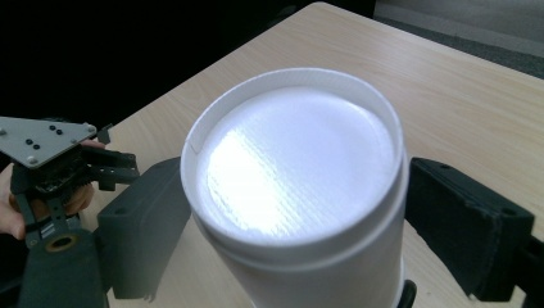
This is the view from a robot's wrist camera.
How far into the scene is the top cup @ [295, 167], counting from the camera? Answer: Estimated at 8.0 cm.
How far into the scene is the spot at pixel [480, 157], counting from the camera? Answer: Estimated at 32.3 cm.
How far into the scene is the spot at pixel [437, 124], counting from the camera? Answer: Estimated at 36.3 cm.
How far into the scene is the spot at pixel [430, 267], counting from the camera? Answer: Estimated at 26.8 cm.
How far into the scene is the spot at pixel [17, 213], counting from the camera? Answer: Estimated at 25.4 cm.
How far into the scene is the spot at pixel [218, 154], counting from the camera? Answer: Estimated at 8.7 cm.
